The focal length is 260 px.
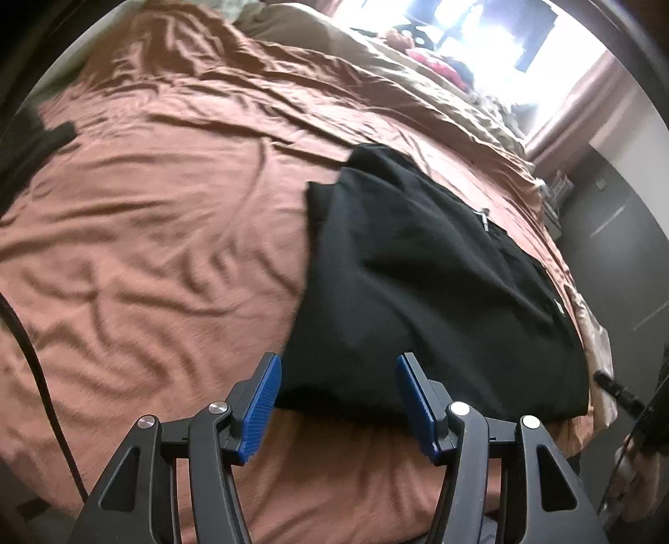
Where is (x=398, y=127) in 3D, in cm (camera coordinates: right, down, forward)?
(15.7, -40.6, 53.9)

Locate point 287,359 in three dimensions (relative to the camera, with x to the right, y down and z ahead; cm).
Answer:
(-2.7, 3.8, 13.7)

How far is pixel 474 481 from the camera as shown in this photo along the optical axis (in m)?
0.043

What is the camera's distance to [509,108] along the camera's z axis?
1.192m

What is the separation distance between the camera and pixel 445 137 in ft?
2.062

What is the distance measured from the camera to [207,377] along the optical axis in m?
0.127

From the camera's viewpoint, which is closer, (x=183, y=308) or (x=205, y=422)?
(x=205, y=422)

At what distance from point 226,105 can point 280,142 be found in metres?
0.145

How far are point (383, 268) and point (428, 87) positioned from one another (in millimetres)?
1031

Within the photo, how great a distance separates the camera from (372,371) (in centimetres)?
14.2

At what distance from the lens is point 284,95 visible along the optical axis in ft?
1.290

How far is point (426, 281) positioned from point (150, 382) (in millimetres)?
205

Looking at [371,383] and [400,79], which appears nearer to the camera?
[371,383]

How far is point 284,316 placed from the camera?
0.554 ft

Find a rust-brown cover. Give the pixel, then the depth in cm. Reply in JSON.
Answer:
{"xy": [159, 234], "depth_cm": 15.7}

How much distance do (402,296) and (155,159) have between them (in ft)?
0.882

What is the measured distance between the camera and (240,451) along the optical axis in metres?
0.061

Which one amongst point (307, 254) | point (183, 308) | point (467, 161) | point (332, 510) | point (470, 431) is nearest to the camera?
point (470, 431)

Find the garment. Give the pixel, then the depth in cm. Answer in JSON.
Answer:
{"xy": [418, 272], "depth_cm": 19.7}
